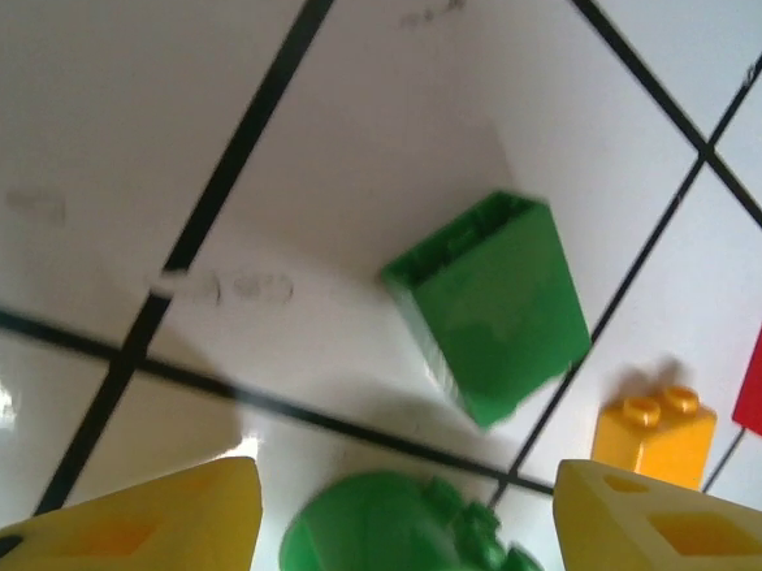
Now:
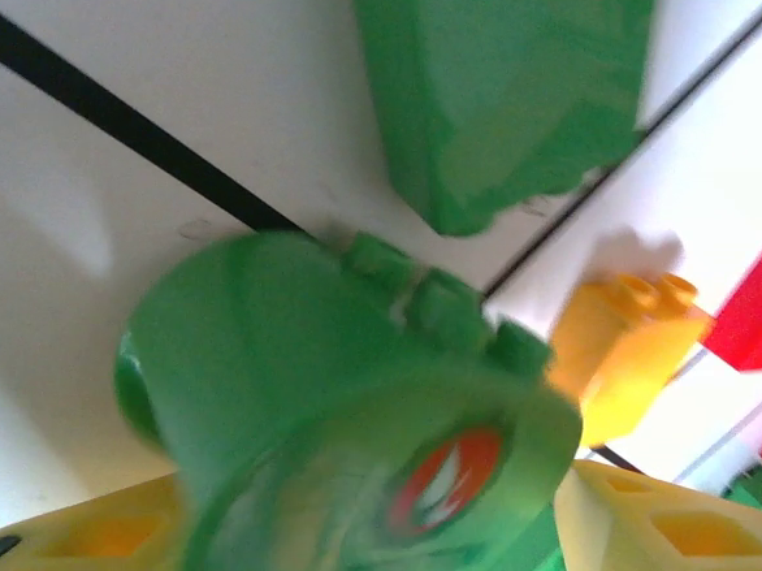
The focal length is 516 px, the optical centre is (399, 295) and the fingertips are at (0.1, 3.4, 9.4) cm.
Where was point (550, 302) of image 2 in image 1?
[583, 432]
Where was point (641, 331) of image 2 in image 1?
[655, 442]
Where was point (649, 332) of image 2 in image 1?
[663, 441]
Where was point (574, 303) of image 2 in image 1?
[601, 429]
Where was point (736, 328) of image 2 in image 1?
[759, 408]
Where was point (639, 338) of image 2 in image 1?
[656, 448]
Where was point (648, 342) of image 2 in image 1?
[665, 449]
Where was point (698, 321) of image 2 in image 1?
[704, 421]
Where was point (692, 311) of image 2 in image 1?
[697, 413]
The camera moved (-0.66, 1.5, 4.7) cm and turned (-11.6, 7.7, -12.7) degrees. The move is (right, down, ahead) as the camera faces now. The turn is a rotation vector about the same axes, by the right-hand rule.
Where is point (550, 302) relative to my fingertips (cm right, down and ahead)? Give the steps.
In image 1: (583, 432)
Lens distortion: small
Without the rotation = (583, 432) rotated by (11.6, -7.7, 12.7) degrees = (482, 349)
Parallax in x = 482 - 550 = -68 px
Pixels from centre = 482 - 399 = 83 px
Depth = (focal length × move right - pixels from centre × move ahead) / parallax = (516 × (-0.66) - 83 × 4.7) / (-68) = (-340.56 - 390.1) / (-68) = -730.66 / (-68) = 10.7 cm
Right of the camera = (x - centre x) × depth / focal length = (550 - 399) × 10.7 / 516 = 3.1 cm
Down from the camera = (y - centre y) × depth / focal length = (302 - 295) × 10.7 / 516 = 0.1 cm
From the fingertips = (right, down, depth) - fingertips = (3.1, 0.1, 10.7) - (0.1, 3.4, 9.4) = (3.0, -3.3, 1.3) cm
Would closing now pinch that exact spot? no
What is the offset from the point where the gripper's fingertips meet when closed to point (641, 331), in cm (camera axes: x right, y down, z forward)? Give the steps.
In image 1: (655, 442)
Lens distortion: small
Without the rotation = (655, 442) rotated by (11.6, -7.7, 12.7) degrees = (542, 370)
Parallax in x = 542 - 641 = -99 px
Pixels from centre = 542 - 399 = 143 px
Depth = (focal length × move right - pixels from centre × move ahead) / parallax = (516 × (-0.66) - 143 × 4.7) / (-99) = (-340.56 - 672.1) / (-99) = -1012.66 / (-99) = 10.2 cm
Right of the camera = (x - centre x) × depth / focal length = (641 - 399) × 10.2 / 516 = 4.8 cm
Down from the camera = (y - centre y) × depth / focal length = (331 - 295) × 10.2 / 516 = 0.7 cm
From the fingertips = (right, down, depth) - fingertips = (4.8, 0.7, 10.2) - (0.1, 3.4, 9.4) = (4.7, -2.7, 0.8) cm
Would closing now pinch that exact spot? no
